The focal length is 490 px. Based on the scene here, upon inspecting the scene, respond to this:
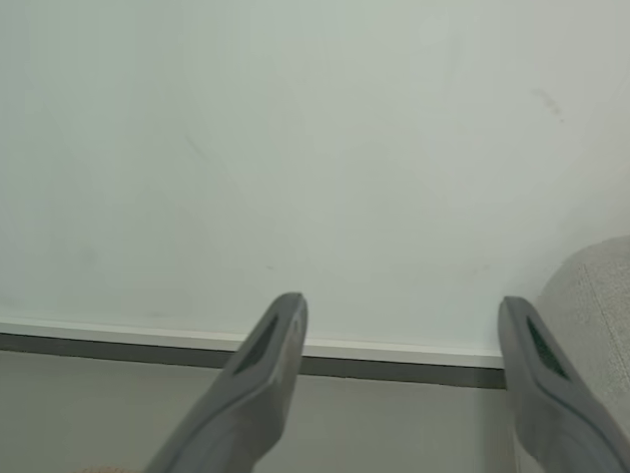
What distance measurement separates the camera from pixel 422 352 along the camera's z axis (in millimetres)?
707

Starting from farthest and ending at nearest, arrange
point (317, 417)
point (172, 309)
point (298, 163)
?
point (172, 309) > point (317, 417) > point (298, 163)

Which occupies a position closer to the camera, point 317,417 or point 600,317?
point 600,317

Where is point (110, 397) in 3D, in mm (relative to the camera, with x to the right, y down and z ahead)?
(-318, 254, 807)

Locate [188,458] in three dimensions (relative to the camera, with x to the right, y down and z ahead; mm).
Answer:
(-18, 32, 71)

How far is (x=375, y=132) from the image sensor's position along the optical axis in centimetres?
58.8

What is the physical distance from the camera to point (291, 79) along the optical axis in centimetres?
58.8

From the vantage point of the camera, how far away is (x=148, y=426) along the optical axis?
2.435 ft

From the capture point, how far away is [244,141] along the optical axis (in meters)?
0.64

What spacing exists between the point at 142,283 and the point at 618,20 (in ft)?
2.36

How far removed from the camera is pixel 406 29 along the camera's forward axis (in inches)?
20.79

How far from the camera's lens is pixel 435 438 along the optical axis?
64.4 centimetres

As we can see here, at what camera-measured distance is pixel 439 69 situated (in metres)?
0.54

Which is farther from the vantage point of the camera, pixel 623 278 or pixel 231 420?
pixel 623 278

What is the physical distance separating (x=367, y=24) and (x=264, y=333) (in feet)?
1.67

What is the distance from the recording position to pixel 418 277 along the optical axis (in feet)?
2.17

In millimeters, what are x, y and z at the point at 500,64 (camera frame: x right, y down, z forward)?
(199, -188, 514)

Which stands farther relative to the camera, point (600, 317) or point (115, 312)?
point (115, 312)

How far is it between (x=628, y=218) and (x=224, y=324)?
0.60 metres

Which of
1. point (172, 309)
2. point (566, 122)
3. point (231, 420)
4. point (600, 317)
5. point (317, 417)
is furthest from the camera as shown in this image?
point (172, 309)

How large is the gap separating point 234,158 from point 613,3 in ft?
1.52

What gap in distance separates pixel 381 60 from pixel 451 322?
36.5cm

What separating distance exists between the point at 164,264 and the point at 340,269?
26.2 cm
